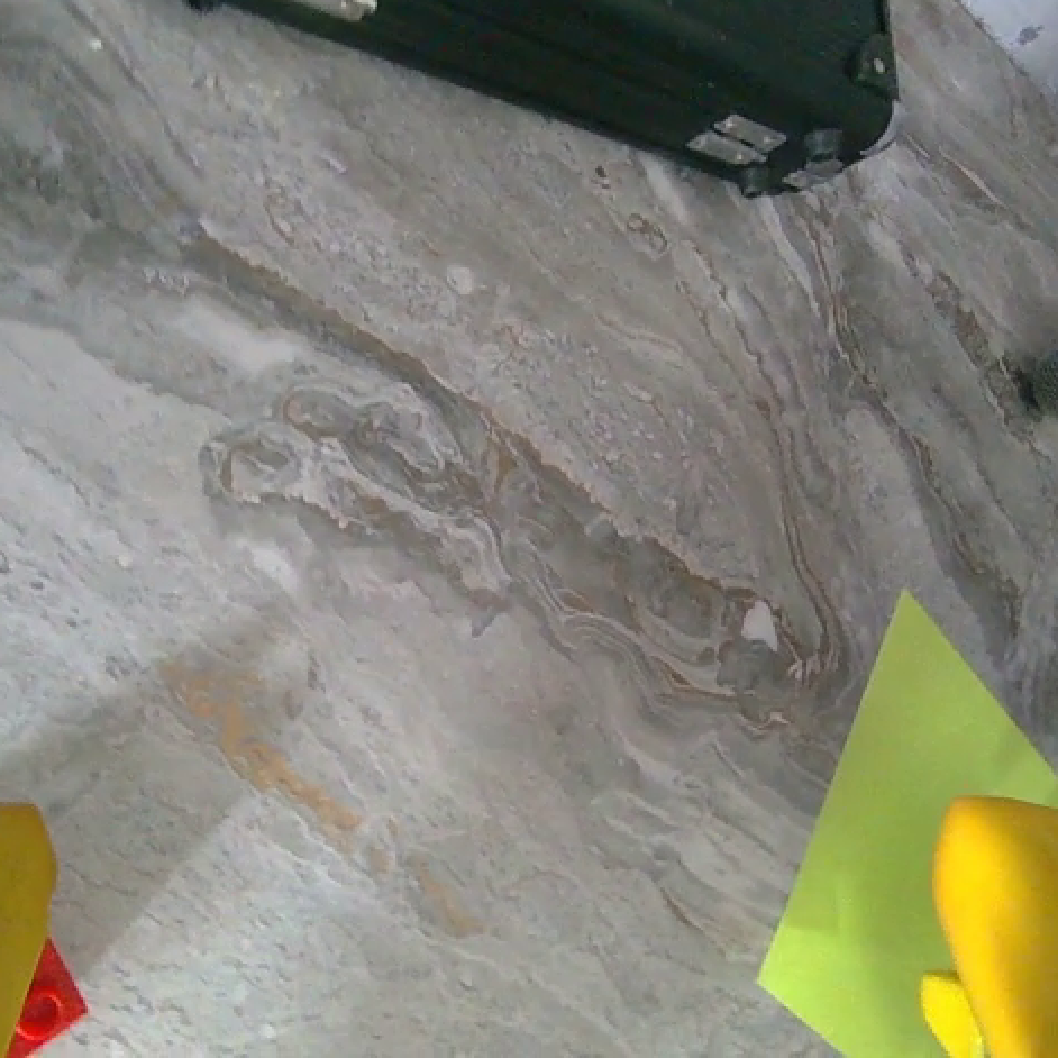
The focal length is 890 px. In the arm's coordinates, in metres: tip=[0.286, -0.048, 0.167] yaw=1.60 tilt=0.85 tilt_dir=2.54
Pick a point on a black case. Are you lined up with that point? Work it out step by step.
Black case: pixel (758, 81)
Where the gripper would land if lowered straight down: (146, 764)
Offset right in the image ≈ 0.172 m
Offset up in the image ≈ 0.224 m
Image right, in the arm's axes = (cos(yaw), sin(yaw)) = (cos(1.60), sin(1.60)) = (-0.029, 1.000)
Image up, in the arm's axes = (-sin(yaw), cos(yaw)) = (-1.000, -0.029)
Move = offset right × image right + offset up × image up = 0.172 × (-0.029, 1.000) + 0.224 × (-1.000, -0.029) = (-0.229, 0.166) m
Goal = tip + move = (0.286, -0.048) + (-0.229, 0.166) = (0.057, 0.118) m
Length of the move = √((-0.229)² + 0.166²) = 0.283 m
Lined up (within 0.02 m)? 0.283 ≥ 0.02, so no
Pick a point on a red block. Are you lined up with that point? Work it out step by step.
Red block: pixel (52, 1007)
Where the gripper would land if lowered straight down: (146, 764)
Offset right in the image ≈ -0.020 m
Offset up in the image ≈ -0.048 m
Image right, in the arm's axes = (cos(yaw), sin(yaw)) = (cos(1.60), sin(1.60)) = (-0.029, 1.000)
Image up, in the arm's axes = (-sin(yaw), cos(yaw)) = (-1.000, -0.029)
Move = offset right × image right + offset up × image up = -0.020 × (-0.029, 1.000) + (-0.048) × (-1.000, -0.029) = (0.049, -0.019) m
Goal = tip + move = (0.286, -0.048) + (0.049, -0.019) = (0.335, -0.067) m
Length of the move = √(0.049² + (-0.019)²) = 0.053 m
Lined up (within 0.02 m)? 0.053 ≥ 0.02, so no
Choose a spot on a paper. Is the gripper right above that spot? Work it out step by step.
Paper: pixel (931, 742)
Where the gripper would land if lowered straight down: (146, 764)
Offset right in the image ≈ 0.349 m
Offset up in the image ≈ -0.004 m
Image right, in the arm's axes = (cos(yaw), sin(yaw)) = (cos(1.60), sin(1.60)) = (-0.029, 1.000)
Image up, in the arm's axes = (-sin(yaw), cos(yaw)) = (-1.000, -0.029)
Move = offset right × image right + offset up × image up = 0.349 × (-0.029, 1.000) + (-0.004) × (-1.000, -0.029) = (-0.006, 0.349) m
Goal = tip + move = (0.286, -0.048) + (-0.006, 0.349) = (0.280, 0.301) m
Length of the move = √((-0.006)² + 0.349²) = 0.349 m
Lined up (within 0.02 m)? 0.349 ≥ 0.02, so no
